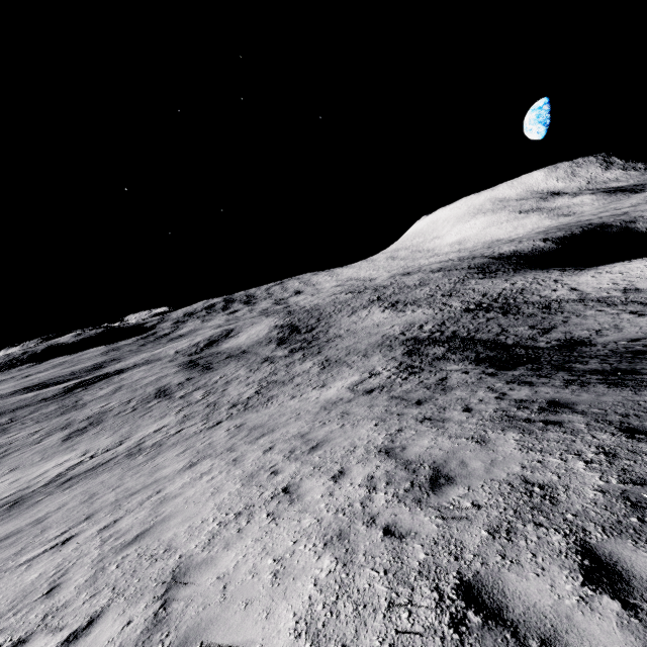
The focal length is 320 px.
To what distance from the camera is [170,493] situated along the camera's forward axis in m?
8.53

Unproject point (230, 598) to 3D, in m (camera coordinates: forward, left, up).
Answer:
(3.70, 1.06, -3.15)

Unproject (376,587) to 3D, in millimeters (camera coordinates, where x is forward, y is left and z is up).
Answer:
(3127, -513, -2555)

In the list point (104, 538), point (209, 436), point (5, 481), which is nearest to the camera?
point (104, 538)

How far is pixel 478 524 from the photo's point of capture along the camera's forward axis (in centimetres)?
366

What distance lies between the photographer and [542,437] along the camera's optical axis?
5.51 m

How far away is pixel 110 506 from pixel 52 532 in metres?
1.39

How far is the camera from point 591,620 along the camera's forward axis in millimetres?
2312

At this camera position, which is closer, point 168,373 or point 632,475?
point 632,475

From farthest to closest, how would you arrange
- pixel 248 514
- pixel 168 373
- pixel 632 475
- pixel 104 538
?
pixel 168 373, pixel 104 538, pixel 248 514, pixel 632 475

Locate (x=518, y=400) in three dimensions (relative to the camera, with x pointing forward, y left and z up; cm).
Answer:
(819, -493, -196)

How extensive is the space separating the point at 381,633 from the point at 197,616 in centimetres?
224

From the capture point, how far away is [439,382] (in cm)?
1369

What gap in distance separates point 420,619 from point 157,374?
163 feet

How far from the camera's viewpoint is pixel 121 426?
24828 millimetres

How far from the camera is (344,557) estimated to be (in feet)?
12.2

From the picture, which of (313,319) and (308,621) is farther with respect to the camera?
(313,319)

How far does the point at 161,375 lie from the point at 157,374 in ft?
6.57

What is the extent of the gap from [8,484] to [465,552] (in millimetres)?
24341

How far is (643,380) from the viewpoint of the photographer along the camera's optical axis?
7.88 metres

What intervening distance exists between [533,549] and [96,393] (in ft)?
169

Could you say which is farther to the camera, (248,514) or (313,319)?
(313,319)

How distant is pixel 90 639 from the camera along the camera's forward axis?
3.88 metres
